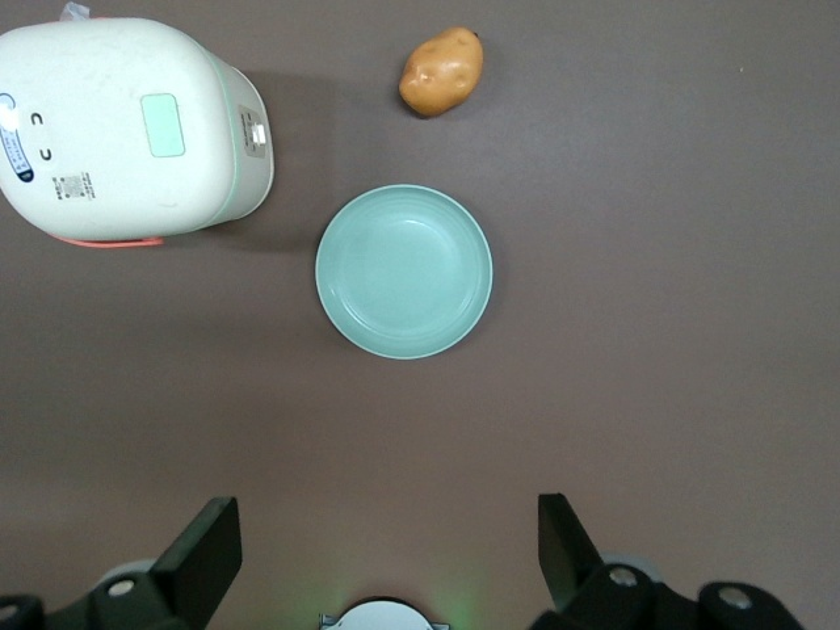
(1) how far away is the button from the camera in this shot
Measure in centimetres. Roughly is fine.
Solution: Approximately 37 cm.
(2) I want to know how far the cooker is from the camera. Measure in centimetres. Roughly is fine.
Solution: Roughly 37 cm.
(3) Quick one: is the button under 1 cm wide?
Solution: No
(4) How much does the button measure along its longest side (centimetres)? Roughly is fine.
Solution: 4 cm.
